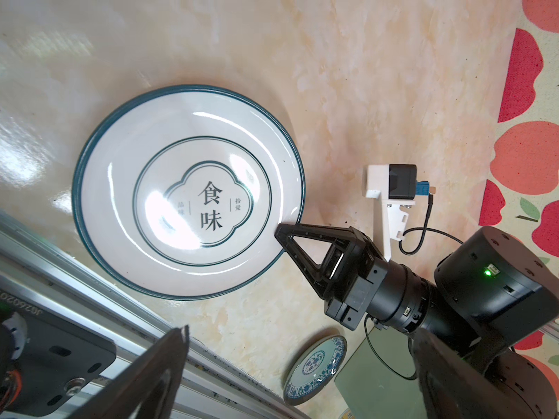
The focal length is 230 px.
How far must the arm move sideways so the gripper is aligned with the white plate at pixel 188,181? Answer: Left: 9.4cm
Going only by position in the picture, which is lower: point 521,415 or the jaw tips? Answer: Point 521,415
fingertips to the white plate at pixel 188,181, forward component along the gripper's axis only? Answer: 12.5cm
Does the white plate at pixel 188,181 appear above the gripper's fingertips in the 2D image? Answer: Yes
